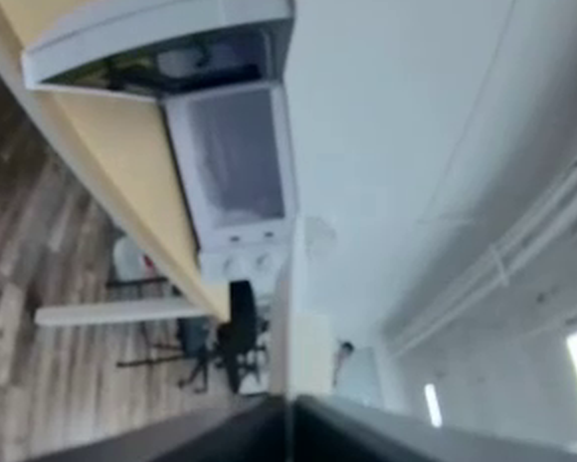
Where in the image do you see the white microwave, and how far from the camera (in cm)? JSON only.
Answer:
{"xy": [219, 138], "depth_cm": 58.9}

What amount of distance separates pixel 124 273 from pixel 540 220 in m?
2.731

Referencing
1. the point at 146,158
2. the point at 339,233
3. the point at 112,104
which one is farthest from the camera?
the point at 339,233

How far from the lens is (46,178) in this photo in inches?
41.36

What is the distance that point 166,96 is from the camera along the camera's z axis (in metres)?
0.511

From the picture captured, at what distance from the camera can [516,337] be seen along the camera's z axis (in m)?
3.071

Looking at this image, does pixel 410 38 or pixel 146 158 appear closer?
pixel 146 158

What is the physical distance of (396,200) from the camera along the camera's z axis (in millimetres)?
2165

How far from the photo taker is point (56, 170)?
111.8cm

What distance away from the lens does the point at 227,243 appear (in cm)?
66.7

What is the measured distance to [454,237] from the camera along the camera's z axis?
2787 mm

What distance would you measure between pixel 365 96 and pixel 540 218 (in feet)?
5.124

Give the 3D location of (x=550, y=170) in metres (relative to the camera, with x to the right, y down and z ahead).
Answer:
(2.219, -0.544, 2.068)

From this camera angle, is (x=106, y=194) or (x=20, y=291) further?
(x=20, y=291)

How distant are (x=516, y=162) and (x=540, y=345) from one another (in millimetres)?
2297

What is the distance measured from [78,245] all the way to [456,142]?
219.2 cm

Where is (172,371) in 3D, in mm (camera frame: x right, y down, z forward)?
(-822, 986, 1900)

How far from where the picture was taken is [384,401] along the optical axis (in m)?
4.677
